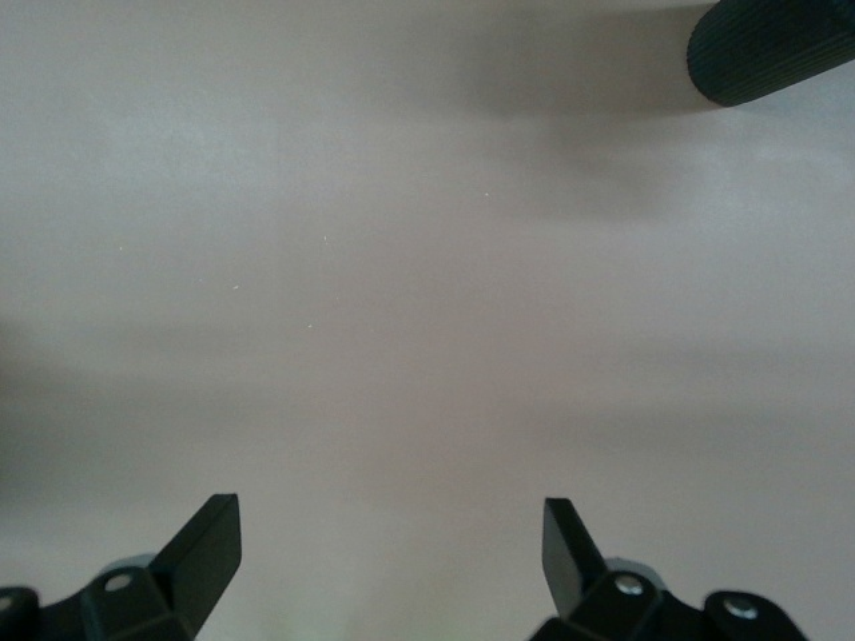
Locate the black ribbed cylinder and estimate the distance from the camera (centimetres). x=775, y=47, 35 centimeters
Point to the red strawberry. This photo doesn't show any red strawberry.
